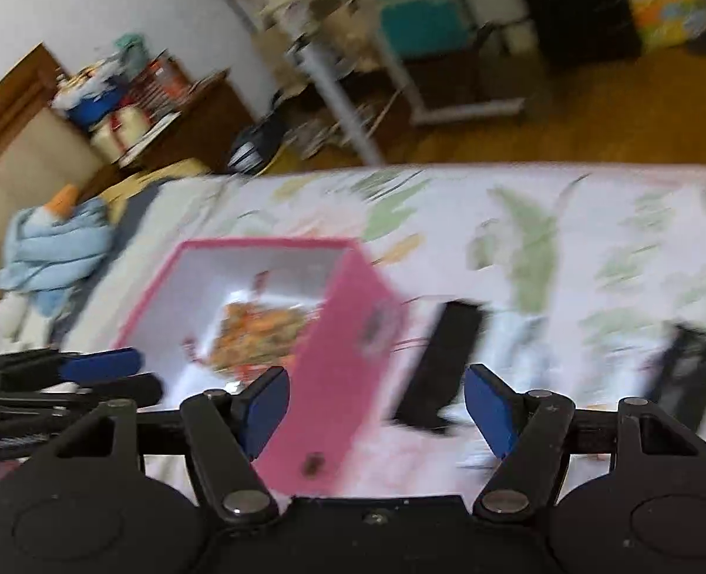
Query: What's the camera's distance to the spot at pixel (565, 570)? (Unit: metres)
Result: The spot at pixel (565, 570) sits about 0.041 metres away.
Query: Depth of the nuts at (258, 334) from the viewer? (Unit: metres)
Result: 0.440 metres, roughly.
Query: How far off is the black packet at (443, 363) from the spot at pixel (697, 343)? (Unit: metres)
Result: About 0.202 metres apart.
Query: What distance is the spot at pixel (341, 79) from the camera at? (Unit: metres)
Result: About 1.632 metres.
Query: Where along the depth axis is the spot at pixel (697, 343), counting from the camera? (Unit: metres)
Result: Somewhere near 0.239 metres.
